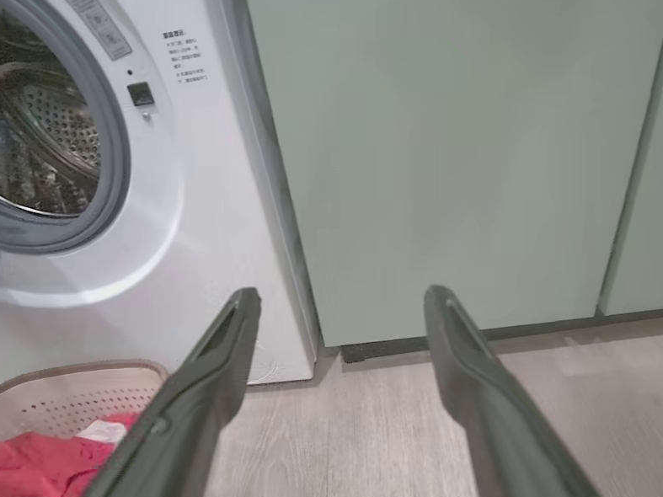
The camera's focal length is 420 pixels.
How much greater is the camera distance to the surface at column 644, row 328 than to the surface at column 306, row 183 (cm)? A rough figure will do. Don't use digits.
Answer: Nineteen centimetres
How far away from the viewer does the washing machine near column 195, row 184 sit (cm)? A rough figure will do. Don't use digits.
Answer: Forty-eight centimetres
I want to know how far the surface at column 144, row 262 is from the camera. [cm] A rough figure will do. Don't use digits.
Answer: Fifty-six centimetres
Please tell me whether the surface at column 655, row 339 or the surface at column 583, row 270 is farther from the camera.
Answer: The surface at column 655, row 339
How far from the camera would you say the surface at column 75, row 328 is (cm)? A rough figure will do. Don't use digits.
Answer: Sixty-one centimetres
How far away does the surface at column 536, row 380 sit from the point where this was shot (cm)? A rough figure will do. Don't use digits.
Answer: Sixty-four centimetres
